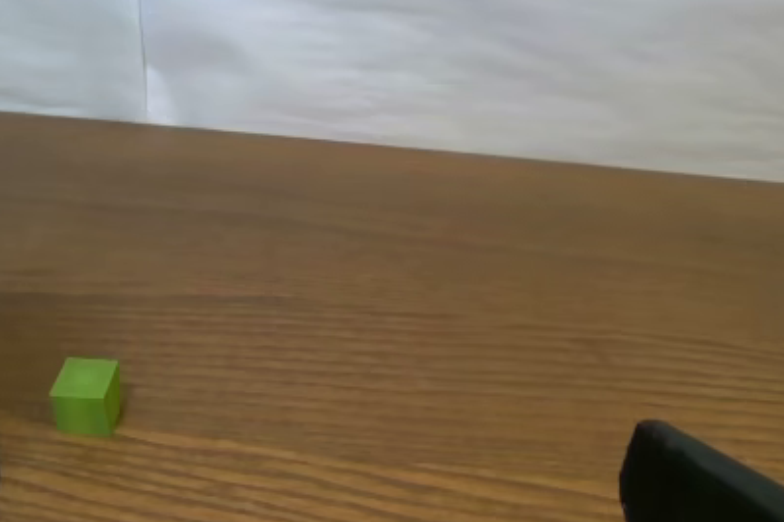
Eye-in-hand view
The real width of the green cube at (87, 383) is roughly 3.2 centimetres.
